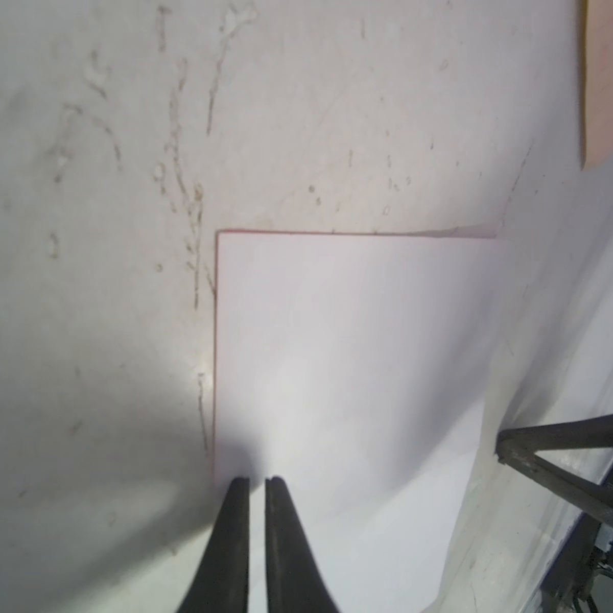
Question: For this frame, decide whether the end effector is aligned with the paper located at column 356, row 339 to within 0.03m.
Answer: no

Question: Along the tool's pointing axis, how far past the tip is the paper located at column 356, row 339?
Answer: 0.03m

